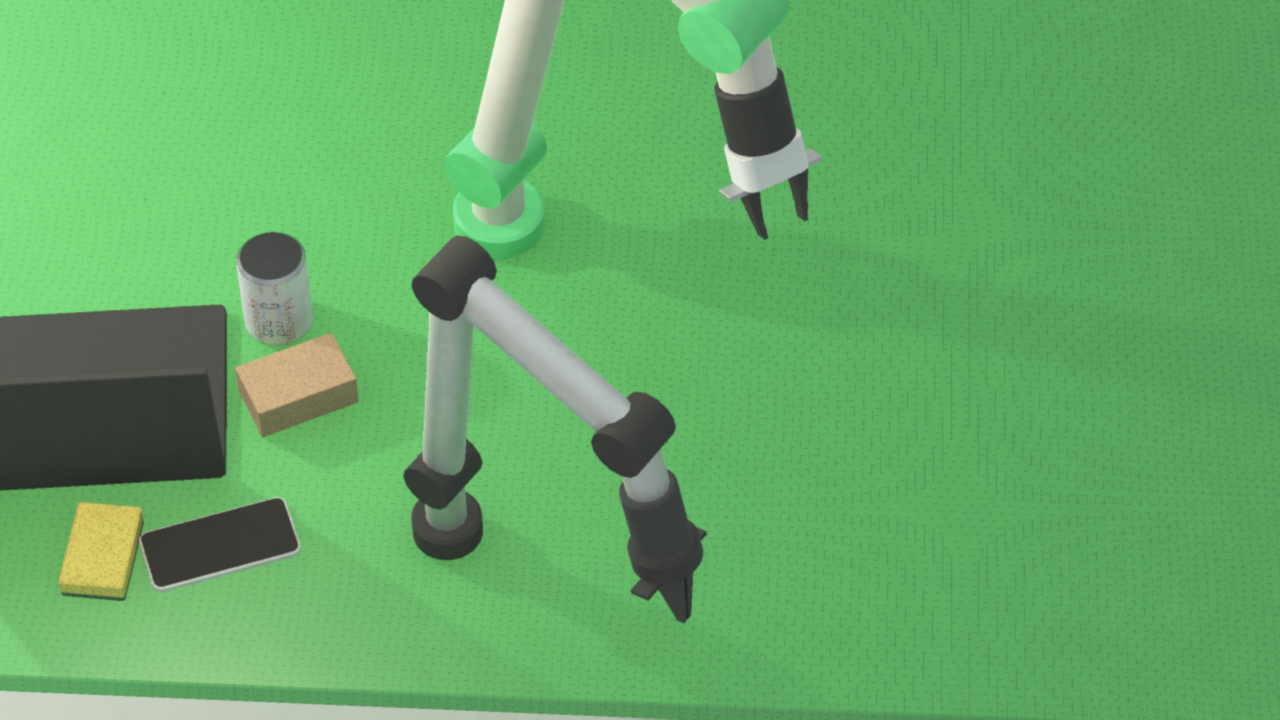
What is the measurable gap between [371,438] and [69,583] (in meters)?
0.359

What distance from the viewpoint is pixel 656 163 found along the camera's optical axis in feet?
13.579

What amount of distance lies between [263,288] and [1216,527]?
1028mm

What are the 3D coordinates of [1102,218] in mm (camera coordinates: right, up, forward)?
(511, 156, 4085)

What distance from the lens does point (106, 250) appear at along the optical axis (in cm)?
406.5

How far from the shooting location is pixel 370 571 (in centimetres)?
379.9

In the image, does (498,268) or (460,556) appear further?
(498,268)

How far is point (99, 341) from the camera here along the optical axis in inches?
156.35

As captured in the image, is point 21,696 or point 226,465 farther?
point 21,696

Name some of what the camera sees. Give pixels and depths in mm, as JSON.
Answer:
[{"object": "phone", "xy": [219, 544], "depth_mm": 3811}, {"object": "laptop", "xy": [113, 407], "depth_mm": 3732}]

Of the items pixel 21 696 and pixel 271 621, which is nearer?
pixel 271 621

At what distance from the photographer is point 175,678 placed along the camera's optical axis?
3.719 metres

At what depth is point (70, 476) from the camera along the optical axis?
384.6 cm

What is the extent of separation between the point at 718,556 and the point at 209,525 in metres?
0.528

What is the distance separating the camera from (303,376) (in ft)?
12.802

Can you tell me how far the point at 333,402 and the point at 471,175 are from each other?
0.287 m

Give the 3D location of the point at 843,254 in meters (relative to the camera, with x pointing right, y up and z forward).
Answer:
(0.223, 0.116, 4.056)

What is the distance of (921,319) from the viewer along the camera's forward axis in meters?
3.999
